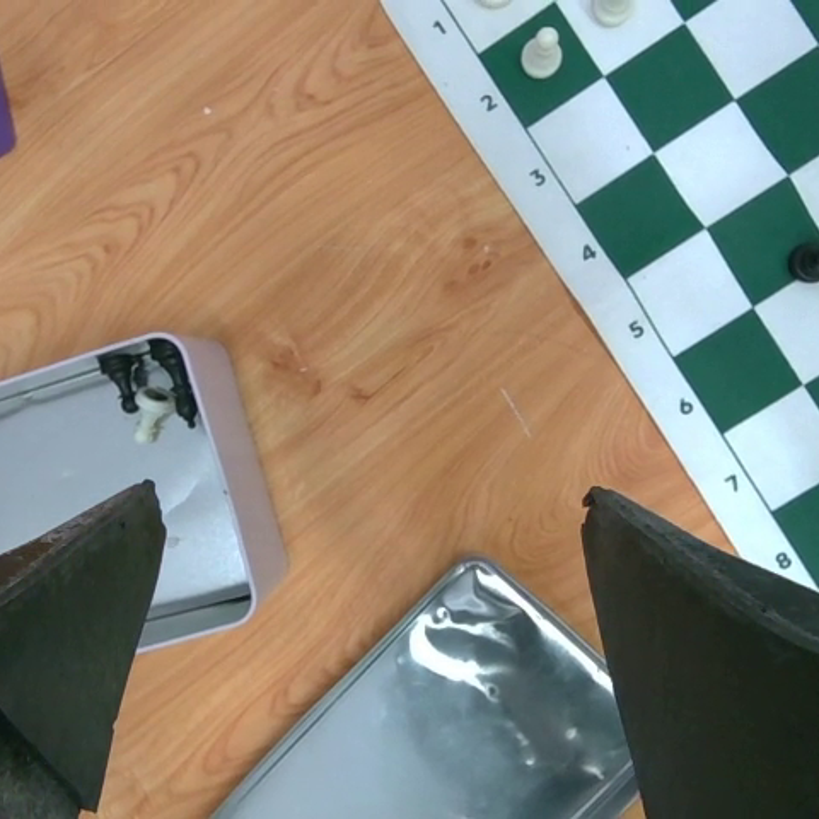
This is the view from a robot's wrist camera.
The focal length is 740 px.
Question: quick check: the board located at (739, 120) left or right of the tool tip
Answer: right

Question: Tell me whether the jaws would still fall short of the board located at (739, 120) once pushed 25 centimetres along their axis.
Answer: nope

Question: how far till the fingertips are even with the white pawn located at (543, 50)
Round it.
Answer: 21 centimetres

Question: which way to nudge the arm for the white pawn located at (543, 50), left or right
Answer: right

